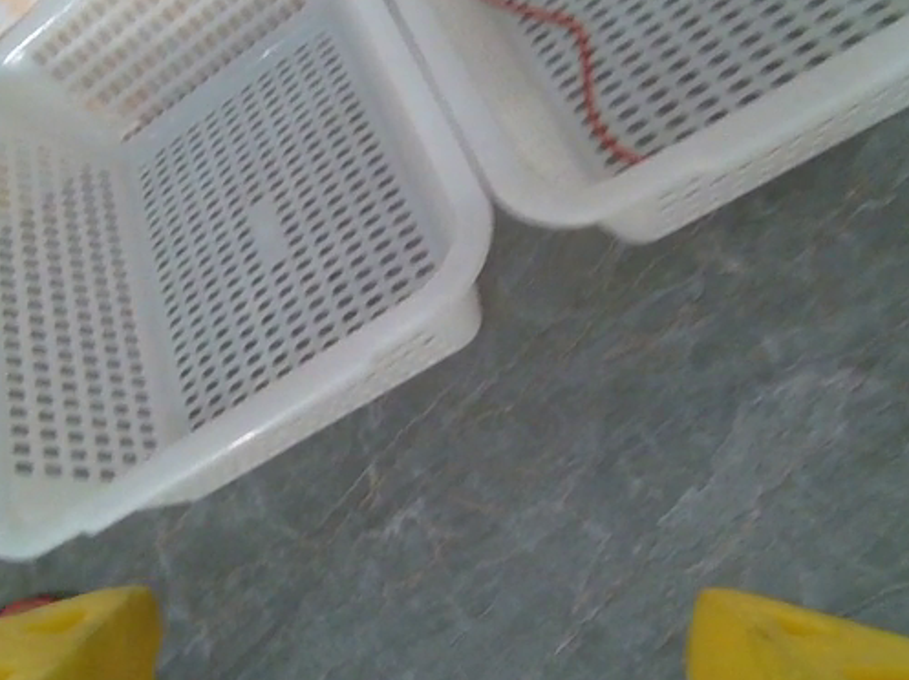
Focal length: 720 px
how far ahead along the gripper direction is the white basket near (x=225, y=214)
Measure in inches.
14.9 inches ahead.
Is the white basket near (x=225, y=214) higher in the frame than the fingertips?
Yes.
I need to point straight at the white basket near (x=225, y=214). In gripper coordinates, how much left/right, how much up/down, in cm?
Shift 12.6 centimeters to the left and 4.7 centimeters down.
